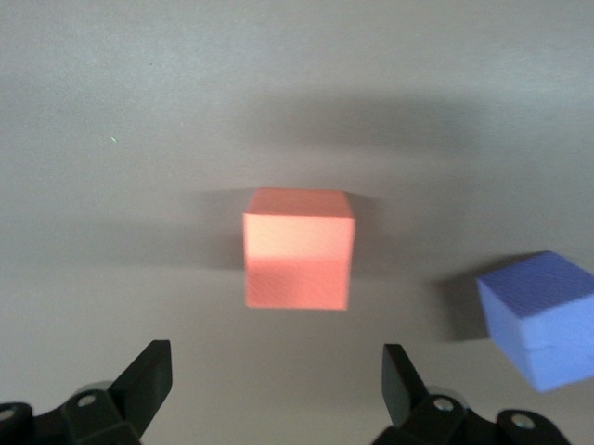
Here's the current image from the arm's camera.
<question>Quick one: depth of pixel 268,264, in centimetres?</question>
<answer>20.7 centimetres.</answer>
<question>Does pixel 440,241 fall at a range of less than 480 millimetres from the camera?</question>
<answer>Yes.</answer>
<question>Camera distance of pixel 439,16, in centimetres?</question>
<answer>21.9 centimetres.</answer>
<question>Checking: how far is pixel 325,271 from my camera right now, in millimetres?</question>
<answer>209 millimetres.</answer>
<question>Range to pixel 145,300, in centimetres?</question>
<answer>28.4 centimetres.</answer>
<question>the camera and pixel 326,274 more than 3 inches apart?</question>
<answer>Yes.</answer>
